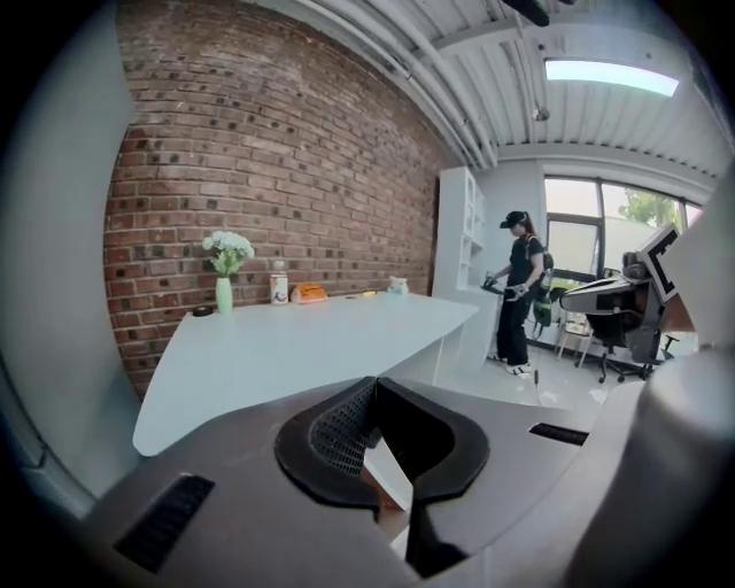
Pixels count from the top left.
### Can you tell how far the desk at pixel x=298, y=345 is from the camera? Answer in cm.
39.5cm

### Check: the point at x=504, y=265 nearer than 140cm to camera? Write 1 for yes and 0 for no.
0

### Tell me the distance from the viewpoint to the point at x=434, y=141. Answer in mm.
1443mm

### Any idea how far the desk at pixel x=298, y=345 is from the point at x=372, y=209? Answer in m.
0.949m

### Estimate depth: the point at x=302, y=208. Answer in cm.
74.5cm

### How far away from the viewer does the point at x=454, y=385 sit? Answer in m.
1.264m

